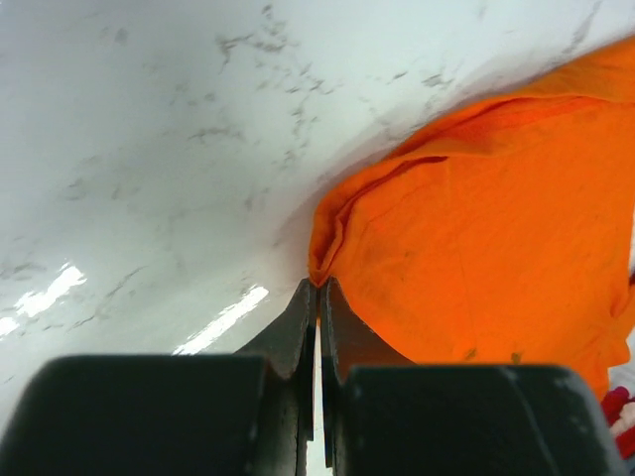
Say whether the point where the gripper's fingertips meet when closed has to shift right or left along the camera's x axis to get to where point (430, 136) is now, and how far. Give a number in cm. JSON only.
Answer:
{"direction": "right", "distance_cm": 5.3}

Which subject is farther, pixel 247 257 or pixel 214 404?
pixel 247 257

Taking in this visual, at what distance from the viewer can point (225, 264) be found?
0.511 ft

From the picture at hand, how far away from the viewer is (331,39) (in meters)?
0.143

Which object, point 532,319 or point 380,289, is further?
point 532,319

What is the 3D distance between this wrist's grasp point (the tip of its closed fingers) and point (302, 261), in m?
0.030

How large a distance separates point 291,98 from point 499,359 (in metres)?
0.278

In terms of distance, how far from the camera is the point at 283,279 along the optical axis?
17.4cm

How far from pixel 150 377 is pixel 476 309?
0.272 meters

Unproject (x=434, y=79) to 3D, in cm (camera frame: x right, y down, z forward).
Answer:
(5.1, -7.4, 17.8)

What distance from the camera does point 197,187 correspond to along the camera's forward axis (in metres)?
0.138

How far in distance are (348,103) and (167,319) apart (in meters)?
0.112

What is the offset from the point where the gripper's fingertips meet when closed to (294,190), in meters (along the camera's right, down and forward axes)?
(-0.010, -0.039, 0.011)

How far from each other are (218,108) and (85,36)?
41mm

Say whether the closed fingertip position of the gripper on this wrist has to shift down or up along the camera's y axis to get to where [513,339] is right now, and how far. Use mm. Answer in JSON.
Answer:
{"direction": "down", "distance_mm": 65}

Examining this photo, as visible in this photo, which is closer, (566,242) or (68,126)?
(68,126)

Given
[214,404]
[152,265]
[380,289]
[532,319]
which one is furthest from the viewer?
[532,319]

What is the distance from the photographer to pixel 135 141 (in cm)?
12.1

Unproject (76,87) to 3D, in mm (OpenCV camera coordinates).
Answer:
(-69, -43, 108)

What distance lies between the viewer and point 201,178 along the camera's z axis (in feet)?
0.450

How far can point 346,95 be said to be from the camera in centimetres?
15.6

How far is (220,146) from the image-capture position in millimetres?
136

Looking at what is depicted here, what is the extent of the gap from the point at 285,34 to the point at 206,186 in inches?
2.35

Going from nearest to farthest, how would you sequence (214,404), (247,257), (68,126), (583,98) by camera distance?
(214,404), (68,126), (247,257), (583,98)

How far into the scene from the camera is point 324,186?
0.550ft

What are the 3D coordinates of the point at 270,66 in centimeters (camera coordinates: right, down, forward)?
(-1.8, -6.0, 13.5)

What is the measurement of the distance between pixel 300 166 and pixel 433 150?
67 millimetres
